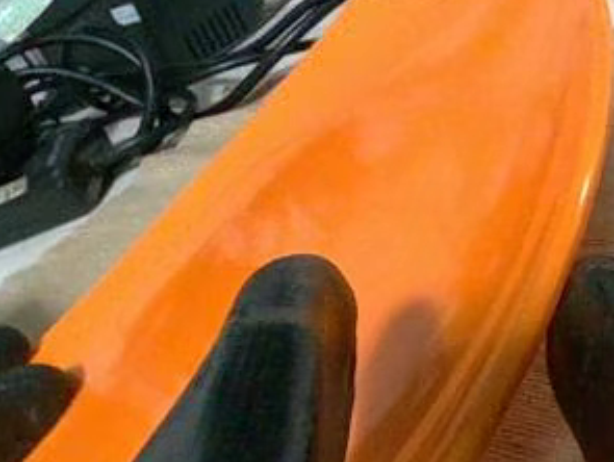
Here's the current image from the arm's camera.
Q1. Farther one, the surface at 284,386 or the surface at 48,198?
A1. Between the surface at 48,198 and the surface at 284,386, the one that lies farther from the camera is the surface at 48,198.

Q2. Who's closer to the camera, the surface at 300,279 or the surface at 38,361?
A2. Between the surface at 38,361 and the surface at 300,279, the nearer to the camera turns out to be the surface at 300,279.

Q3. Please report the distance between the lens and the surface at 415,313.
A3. The surface at 415,313 has a depth from the camera of 15.1 cm.

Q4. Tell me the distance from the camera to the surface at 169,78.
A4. The estimated depth of the surface at 169,78 from the camera is 48.8 cm.

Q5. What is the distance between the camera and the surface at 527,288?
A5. The surface at 527,288 has a depth from the camera of 10.2 cm.

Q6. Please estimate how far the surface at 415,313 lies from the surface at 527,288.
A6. In the real scene, the surface at 415,313 and the surface at 527,288 are separated by 5.0 cm, point to point.

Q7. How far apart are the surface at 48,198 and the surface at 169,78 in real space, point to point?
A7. The distance from the surface at 48,198 to the surface at 169,78 is 9.8 cm.

